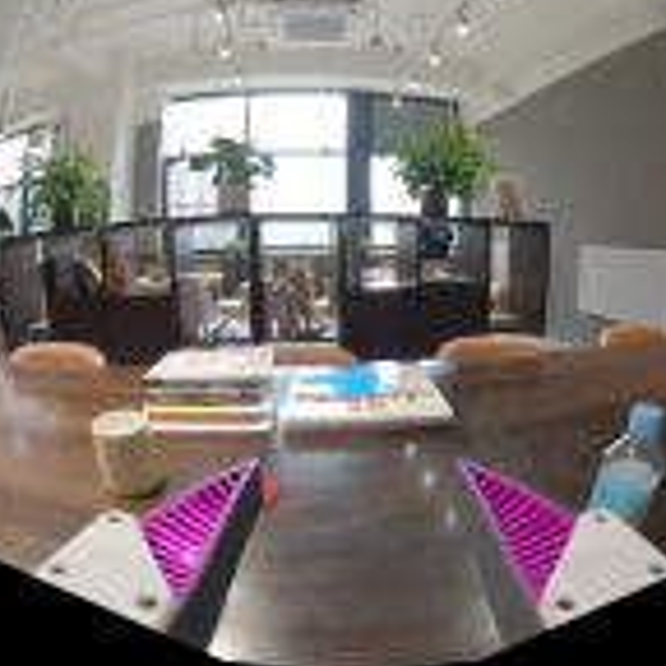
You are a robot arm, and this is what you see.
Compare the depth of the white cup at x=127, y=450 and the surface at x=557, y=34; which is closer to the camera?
white cup at x=127, y=450
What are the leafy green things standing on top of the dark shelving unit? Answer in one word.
Plants
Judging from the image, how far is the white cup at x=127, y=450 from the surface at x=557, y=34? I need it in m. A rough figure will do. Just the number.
5.6
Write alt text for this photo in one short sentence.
A gripper with two purple-ribbed fingers reaches over a dark wooden table holding books, a cup and a bottle in a bright room.
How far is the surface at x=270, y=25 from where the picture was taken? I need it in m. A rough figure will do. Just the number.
2.9
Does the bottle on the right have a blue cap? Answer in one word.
Yes
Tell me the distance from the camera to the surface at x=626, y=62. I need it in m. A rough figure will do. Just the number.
2.3
